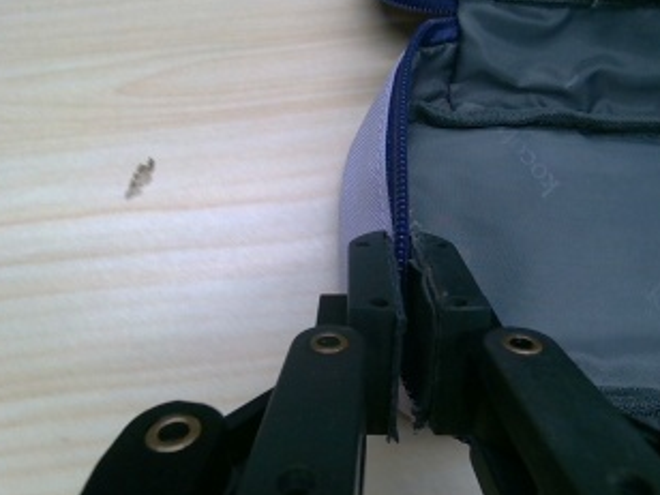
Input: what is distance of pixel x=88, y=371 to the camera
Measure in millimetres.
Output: 131 millimetres.
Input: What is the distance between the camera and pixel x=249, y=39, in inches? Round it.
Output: 7 inches.
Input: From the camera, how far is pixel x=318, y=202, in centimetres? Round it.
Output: 15 centimetres.
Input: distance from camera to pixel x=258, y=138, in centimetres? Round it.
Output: 16 centimetres.
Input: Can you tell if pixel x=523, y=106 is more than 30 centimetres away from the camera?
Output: No.
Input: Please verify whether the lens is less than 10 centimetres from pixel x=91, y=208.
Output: No.
